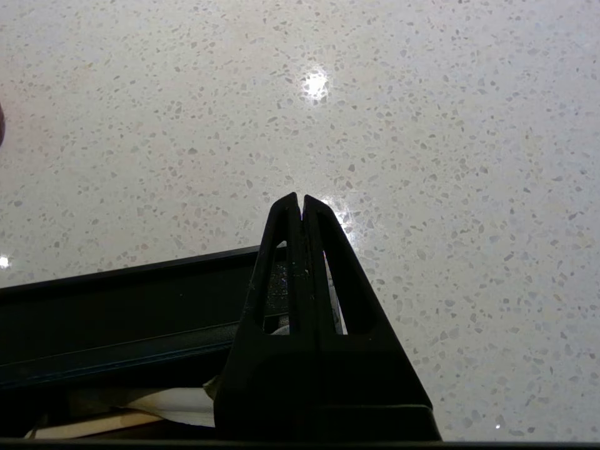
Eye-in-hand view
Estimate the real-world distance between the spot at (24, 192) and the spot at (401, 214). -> 223 mm
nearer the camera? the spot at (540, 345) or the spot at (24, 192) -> the spot at (540, 345)
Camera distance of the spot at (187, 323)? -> 202 mm
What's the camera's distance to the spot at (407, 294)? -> 207 mm
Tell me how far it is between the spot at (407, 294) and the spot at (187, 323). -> 112 mm
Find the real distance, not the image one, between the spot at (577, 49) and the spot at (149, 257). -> 258 mm
